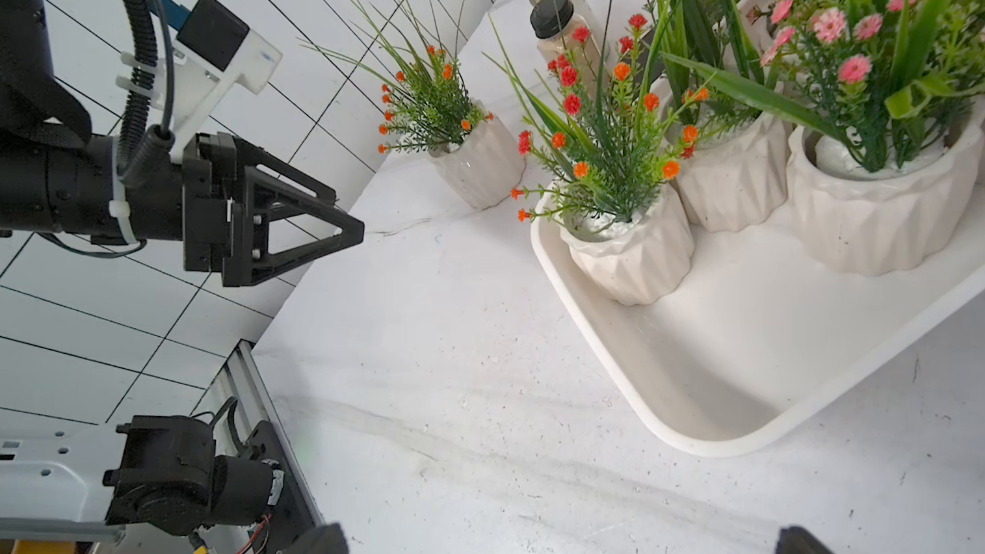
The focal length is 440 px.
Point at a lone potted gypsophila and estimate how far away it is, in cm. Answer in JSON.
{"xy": [473, 153], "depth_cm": 46.1}
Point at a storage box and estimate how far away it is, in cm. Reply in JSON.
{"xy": [693, 444], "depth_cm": 22.5}
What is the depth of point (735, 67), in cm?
28.5
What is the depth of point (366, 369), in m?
0.507
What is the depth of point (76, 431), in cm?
37.2
